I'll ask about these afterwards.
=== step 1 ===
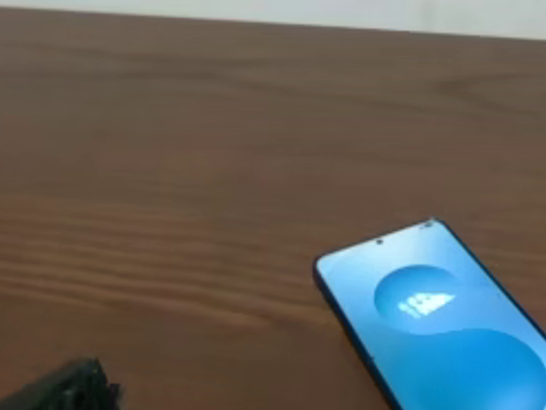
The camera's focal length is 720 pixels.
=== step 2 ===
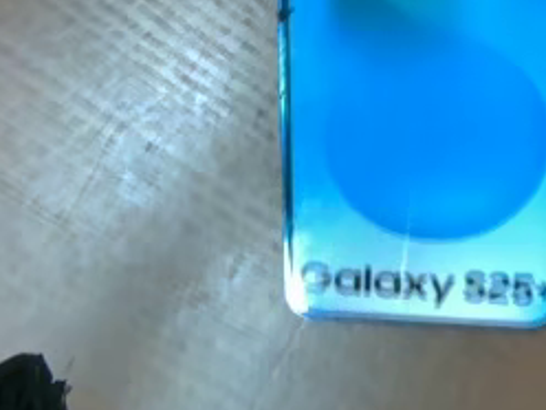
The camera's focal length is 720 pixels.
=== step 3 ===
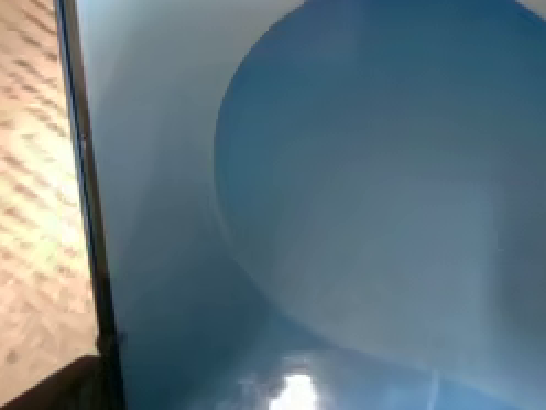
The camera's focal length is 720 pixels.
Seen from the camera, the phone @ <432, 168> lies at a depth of 3.1 in.
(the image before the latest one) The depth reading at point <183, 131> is 7.5 in.
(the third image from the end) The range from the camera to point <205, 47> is 23.5 in.
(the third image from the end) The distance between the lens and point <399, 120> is 18.9 in.
